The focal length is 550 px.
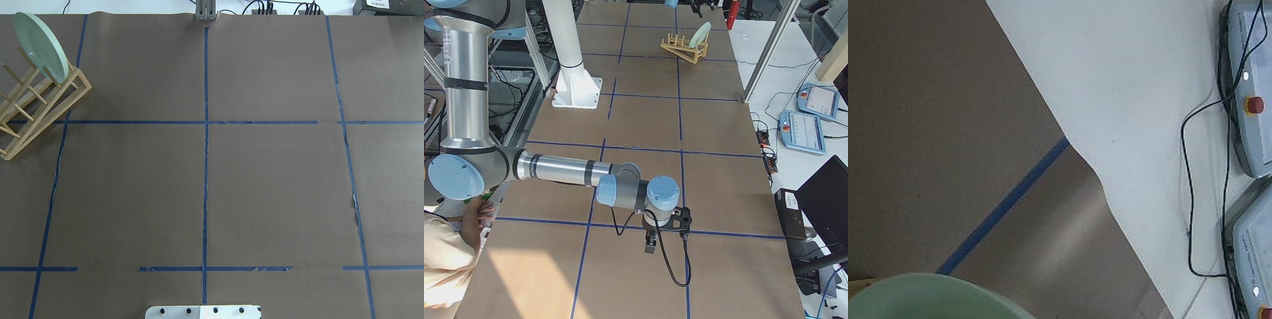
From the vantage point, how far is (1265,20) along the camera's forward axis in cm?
95.1

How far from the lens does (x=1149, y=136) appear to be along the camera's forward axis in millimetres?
770

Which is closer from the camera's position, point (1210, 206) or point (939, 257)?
point (939, 257)

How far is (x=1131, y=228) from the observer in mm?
740

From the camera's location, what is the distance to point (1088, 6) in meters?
0.693

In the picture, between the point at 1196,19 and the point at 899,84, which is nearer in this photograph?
the point at 899,84

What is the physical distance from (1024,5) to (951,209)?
0.285 m

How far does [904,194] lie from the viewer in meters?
0.416

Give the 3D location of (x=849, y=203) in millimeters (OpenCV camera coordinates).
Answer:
(-145, 31, 389)

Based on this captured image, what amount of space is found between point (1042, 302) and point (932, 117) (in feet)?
0.635

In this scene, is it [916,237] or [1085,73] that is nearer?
[916,237]

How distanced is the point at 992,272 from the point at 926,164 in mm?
108

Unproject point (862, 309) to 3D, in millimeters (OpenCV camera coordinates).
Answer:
(-97, 74, 278)

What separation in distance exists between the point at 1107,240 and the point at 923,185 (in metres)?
0.210

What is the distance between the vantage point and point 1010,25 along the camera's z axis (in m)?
0.610

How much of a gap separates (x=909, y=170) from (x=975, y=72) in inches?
3.90

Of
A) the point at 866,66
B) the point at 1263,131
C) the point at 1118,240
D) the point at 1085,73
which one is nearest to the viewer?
the point at 866,66

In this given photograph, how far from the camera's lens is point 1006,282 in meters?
0.475

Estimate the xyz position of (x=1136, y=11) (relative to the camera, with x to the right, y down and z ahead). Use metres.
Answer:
(0.107, -0.206, 0.758)

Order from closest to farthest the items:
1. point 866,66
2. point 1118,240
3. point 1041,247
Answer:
point 866,66, point 1041,247, point 1118,240

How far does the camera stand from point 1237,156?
928 mm

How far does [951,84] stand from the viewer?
445 mm

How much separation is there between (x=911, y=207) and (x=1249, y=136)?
64.3 cm
